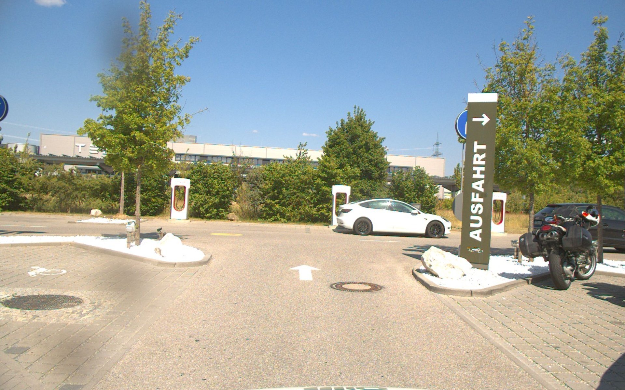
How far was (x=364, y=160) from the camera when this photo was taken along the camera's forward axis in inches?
1088

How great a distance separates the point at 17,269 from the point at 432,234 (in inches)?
608

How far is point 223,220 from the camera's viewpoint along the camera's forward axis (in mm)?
24152

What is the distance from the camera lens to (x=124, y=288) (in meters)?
7.56

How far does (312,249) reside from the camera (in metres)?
12.5

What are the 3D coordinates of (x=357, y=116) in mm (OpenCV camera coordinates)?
(2190, -3927, 28787)

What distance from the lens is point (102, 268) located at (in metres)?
8.97

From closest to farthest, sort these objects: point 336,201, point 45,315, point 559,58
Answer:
point 45,315, point 559,58, point 336,201

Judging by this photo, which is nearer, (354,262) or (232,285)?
(232,285)

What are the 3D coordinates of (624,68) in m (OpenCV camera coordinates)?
(6.83, -2.62, 11.70)

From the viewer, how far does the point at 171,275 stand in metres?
8.51

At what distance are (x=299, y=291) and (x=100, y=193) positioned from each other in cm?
2049

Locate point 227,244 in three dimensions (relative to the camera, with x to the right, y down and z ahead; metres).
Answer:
(-2.16, 1.21, 12.52)

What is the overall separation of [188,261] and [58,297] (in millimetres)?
2993

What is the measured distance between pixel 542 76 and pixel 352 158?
16.4 meters

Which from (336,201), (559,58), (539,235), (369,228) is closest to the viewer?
(539,235)

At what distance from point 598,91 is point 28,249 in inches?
483

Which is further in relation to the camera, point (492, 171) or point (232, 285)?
point (492, 171)

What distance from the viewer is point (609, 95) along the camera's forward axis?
11.1 m

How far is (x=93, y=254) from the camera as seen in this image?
10.5 m

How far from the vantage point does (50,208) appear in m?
24.6

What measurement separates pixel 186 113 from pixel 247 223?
39.4 feet

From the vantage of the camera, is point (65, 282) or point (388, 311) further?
point (65, 282)
